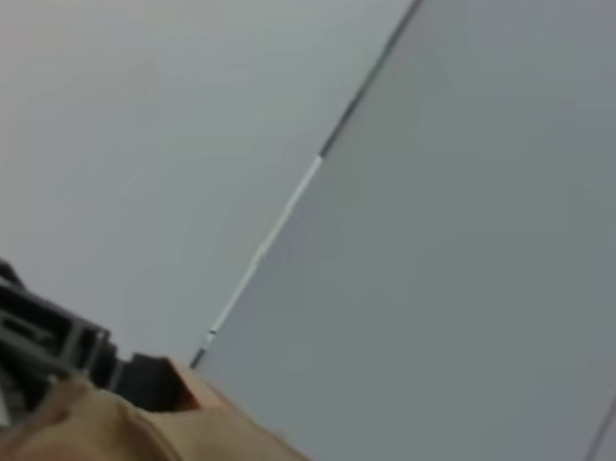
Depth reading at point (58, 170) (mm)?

770 mm

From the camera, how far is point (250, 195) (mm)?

826 mm

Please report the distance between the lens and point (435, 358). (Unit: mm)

693 mm

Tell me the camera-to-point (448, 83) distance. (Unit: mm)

759 mm

